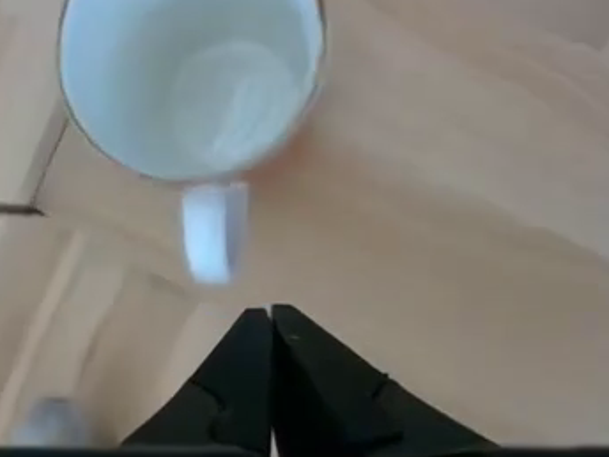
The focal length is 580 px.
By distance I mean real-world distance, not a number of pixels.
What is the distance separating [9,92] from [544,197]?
319mm

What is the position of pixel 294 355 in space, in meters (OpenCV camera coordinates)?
(-0.002, 0.018, 0.084)

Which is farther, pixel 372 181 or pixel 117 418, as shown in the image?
pixel 117 418

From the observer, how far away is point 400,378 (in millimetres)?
307

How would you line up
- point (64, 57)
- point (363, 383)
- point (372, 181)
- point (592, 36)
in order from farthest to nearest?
point (592, 36), point (372, 181), point (64, 57), point (363, 383)

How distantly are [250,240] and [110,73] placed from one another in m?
0.134

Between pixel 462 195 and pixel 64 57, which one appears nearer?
pixel 64 57

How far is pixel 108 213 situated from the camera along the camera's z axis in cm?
30.7

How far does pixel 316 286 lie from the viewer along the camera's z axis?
30.5 centimetres

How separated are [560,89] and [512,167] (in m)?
0.044

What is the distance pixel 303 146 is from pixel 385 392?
9.42 inches

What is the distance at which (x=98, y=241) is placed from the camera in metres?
0.307

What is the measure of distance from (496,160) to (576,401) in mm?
127

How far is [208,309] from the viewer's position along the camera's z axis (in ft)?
1.140

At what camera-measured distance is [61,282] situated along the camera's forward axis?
349mm

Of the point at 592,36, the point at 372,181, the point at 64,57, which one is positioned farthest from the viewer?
the point at 592,36

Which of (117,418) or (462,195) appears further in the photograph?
(117,418)

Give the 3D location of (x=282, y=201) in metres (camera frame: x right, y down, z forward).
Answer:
(-0.013, -0.014, 0.305)

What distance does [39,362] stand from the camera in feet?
1.138

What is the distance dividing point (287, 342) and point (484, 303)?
0.238 m

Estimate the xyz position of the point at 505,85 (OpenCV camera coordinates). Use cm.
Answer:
(9.7, -7.1, 30.5)

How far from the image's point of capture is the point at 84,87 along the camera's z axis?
0.185 m

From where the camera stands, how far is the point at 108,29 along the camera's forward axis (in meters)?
0.191
